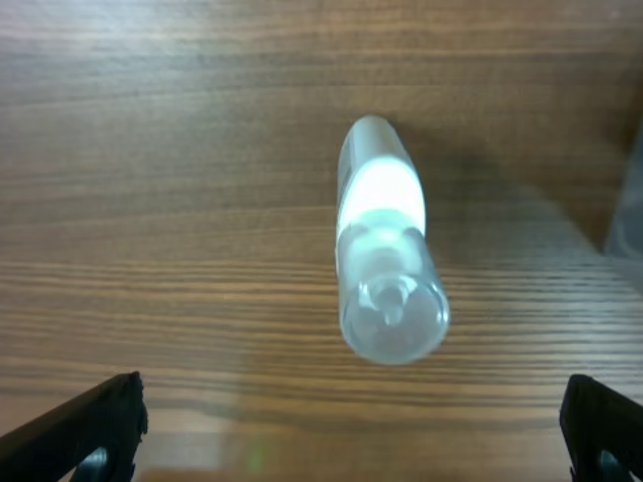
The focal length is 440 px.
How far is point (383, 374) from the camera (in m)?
0.308
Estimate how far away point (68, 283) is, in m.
0.277
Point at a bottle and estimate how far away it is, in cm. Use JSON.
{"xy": [395, 307], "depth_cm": 11.5}
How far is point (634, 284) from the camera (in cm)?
27.4
